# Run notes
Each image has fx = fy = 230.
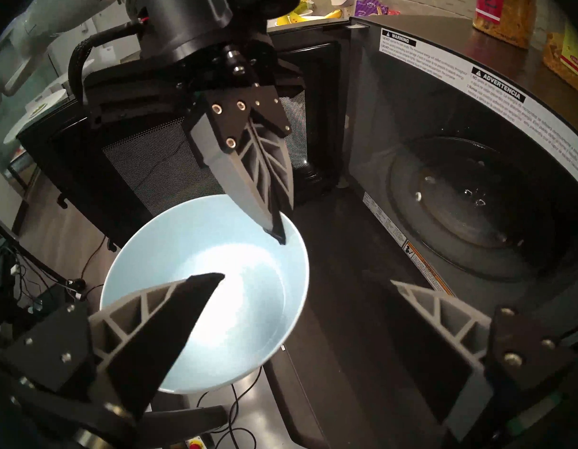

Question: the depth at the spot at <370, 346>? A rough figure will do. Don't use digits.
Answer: Thirty-one centimetres

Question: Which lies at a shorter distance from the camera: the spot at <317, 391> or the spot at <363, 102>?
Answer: The spot at <317, 391>

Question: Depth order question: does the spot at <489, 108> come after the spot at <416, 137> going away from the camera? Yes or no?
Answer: No

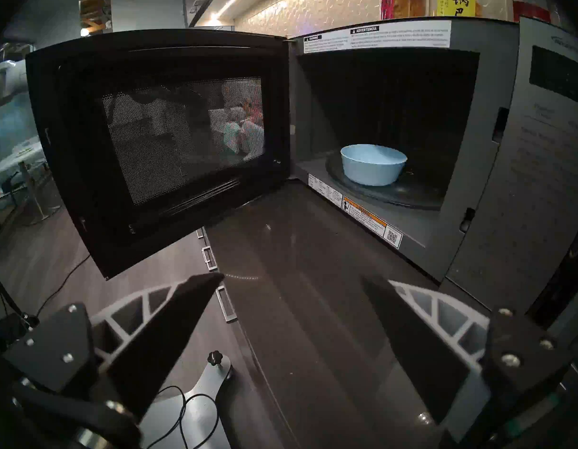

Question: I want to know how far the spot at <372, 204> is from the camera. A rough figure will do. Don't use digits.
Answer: Thirty-eight centimetres

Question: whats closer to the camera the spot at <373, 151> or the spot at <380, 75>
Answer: The spot at <373, 151>

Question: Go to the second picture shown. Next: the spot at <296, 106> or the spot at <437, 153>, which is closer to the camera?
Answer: The spot at <296, 106>

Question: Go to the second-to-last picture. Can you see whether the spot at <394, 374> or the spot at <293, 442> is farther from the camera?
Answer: The spot at <293, 442>

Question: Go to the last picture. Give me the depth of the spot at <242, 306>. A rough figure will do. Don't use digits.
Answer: Twenty-eight centimetres

